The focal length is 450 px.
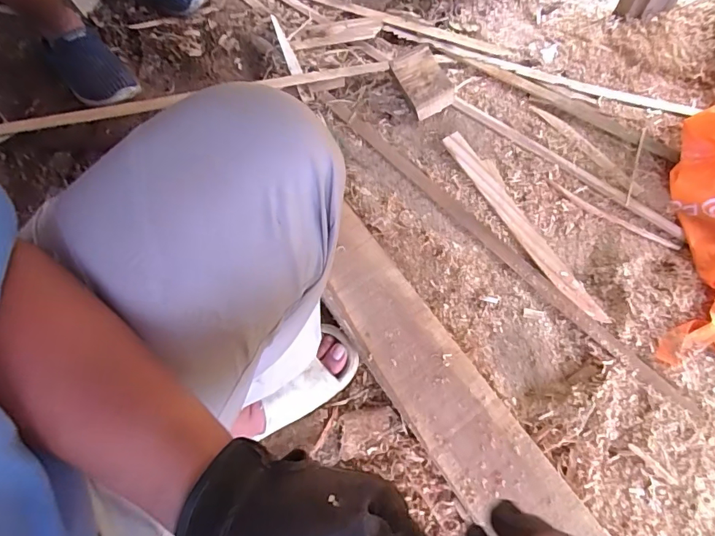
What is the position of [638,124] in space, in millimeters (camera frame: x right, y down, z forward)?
(521, -265, 784)

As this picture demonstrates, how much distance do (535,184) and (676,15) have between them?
1.547 feet

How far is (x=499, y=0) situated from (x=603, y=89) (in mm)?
323

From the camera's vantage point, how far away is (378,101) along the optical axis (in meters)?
0.901

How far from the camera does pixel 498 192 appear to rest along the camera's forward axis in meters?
0.796

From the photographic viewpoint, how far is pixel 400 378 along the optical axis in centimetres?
63.2

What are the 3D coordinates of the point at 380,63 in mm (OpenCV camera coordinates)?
(50, -416, 913)

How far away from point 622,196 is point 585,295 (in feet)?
0.678

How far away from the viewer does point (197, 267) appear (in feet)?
1.122

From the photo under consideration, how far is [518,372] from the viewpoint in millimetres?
690

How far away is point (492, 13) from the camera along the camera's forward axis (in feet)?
3.130

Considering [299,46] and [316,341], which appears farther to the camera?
[299,46]

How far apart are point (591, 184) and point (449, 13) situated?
471mm

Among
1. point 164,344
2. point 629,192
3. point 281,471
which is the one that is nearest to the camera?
point 281,471

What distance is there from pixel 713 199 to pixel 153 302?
83.5 cm

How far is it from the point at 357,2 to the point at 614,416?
95.5cm

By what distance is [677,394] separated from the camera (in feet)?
2.052

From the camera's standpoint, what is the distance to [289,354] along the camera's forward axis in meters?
0.583

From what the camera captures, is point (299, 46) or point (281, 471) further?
point (299, 46)

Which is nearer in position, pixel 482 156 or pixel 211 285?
pixel 211 285

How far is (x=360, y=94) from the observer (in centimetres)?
91.3

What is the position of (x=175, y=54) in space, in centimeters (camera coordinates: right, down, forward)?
(-38.6, -46.2, 101.9)

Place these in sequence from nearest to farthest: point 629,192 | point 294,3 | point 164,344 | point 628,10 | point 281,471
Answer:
point 281,471, point 164,344, point 629,192, point 628,10, point 294,3
